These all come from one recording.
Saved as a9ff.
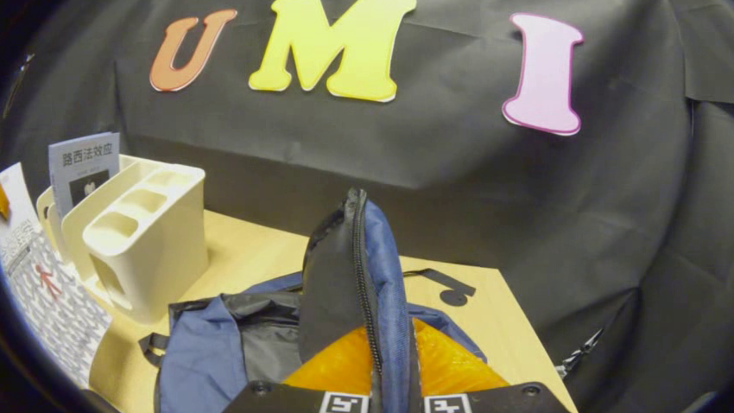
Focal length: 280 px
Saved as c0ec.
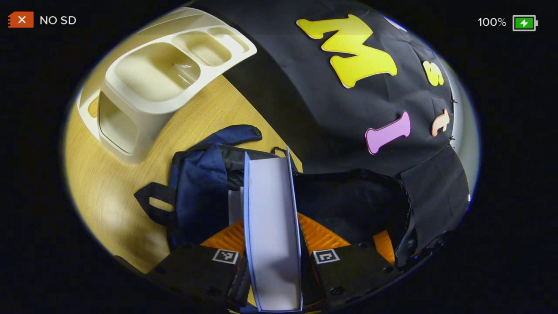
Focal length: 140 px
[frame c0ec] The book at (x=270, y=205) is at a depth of 11.4 cm.
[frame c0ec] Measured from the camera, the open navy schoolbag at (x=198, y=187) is 17.4 cm away.
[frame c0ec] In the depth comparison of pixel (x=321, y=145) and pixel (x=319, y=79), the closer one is pixel (x=319, y=79).
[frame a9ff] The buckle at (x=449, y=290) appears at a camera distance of 50.4 cm.
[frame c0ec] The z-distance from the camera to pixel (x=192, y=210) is 15.2 cm.
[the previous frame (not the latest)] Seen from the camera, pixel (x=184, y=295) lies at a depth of 35.4 cm.
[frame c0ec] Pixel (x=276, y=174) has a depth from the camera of 13.1 cm.
